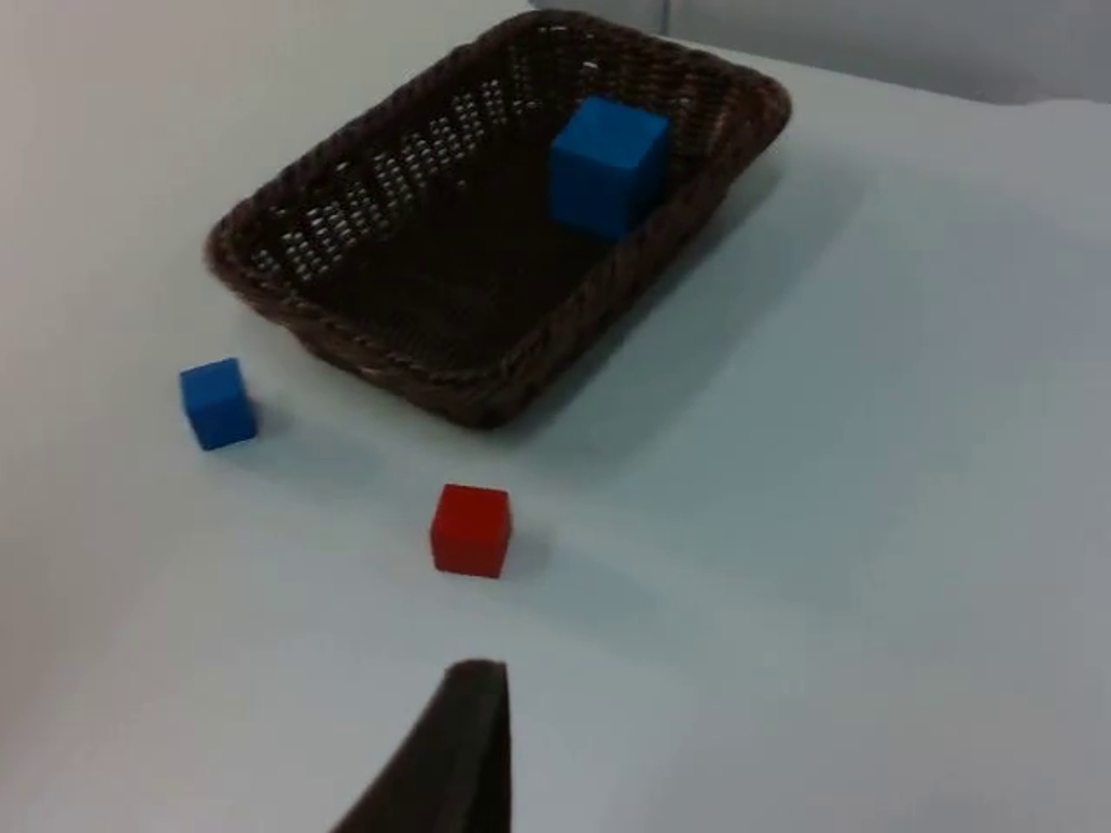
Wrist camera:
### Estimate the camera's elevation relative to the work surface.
39.0 centimetres

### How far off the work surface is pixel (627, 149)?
6.7 centimetres

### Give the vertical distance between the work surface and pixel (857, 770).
0.0 centimetres

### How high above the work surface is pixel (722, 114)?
4.7 centimetres

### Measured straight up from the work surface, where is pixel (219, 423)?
1.6 centimetres

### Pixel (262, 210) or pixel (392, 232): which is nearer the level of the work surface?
pixel (392, 232)

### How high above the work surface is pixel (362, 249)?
2.0 centimetres

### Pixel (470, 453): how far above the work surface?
0.0 centimetres

